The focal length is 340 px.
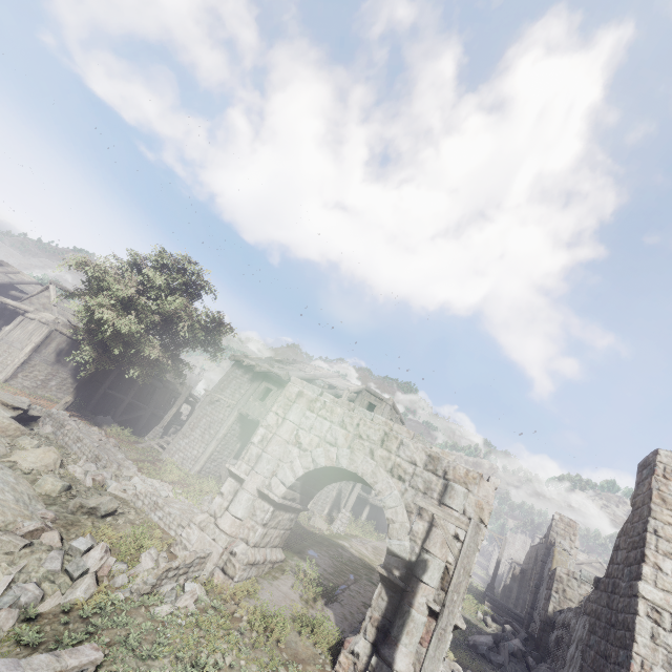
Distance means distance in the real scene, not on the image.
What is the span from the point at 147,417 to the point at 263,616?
2726 cm

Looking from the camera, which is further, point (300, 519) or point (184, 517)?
point (300, 519)

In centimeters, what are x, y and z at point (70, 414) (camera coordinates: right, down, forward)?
(-1821, 537, 2308)

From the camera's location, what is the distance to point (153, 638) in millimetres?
6957

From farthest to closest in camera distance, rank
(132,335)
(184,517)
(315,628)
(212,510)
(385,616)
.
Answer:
(132,335) → (184,517) → (212,510) → (315,628) → (385,616)

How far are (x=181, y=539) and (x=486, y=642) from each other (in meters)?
12.3

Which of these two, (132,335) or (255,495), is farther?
(132,335)

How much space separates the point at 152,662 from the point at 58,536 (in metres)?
4.16

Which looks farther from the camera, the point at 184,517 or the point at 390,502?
the point at 184,517

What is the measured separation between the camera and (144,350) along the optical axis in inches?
816

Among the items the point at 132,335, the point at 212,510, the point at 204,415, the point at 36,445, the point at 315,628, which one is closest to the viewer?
the point at 315,628

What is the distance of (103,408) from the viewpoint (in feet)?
97.0

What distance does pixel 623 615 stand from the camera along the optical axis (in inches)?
319

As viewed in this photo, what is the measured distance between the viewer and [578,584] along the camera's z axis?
14.9 meters

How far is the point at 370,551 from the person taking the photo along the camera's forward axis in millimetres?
18391

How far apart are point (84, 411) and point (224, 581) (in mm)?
22719

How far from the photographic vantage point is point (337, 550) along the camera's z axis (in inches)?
618

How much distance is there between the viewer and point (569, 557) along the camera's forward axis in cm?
1959

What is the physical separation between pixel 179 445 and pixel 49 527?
12504mm

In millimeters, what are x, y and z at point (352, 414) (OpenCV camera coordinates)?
(554, 2661, 11430)

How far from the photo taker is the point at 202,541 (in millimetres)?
9977

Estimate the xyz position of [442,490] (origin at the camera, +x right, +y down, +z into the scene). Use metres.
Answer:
(3.05, 4.43, 9.62)

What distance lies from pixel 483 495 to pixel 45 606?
1058cm
